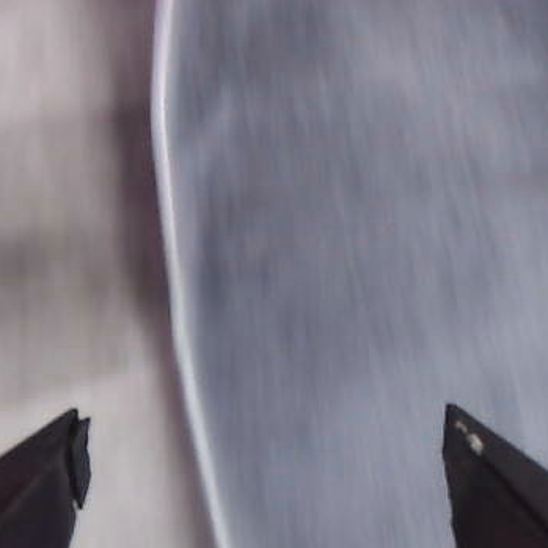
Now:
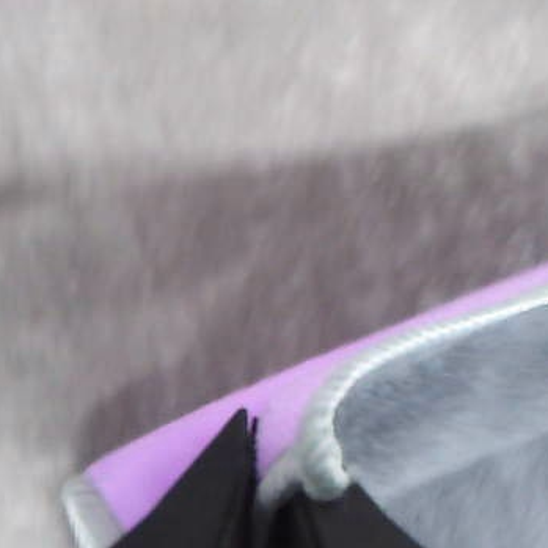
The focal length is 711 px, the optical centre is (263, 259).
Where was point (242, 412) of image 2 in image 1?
on the gripper
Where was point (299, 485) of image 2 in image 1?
on the gripper
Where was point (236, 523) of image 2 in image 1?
on the gripper
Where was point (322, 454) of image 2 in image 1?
moved
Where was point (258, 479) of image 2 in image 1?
on the gripper
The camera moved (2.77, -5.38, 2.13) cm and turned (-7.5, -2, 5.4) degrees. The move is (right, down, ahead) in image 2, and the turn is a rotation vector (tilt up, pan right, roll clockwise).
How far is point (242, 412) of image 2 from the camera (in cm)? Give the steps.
In image 1: it moves with the camera, so can't triangulate
Estimated depth ≈ 12.8 cm
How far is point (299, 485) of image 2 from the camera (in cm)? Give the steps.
In image 1: it moves with the camera, so can't triangulate
Estimated depth ≈ 9.8 cm
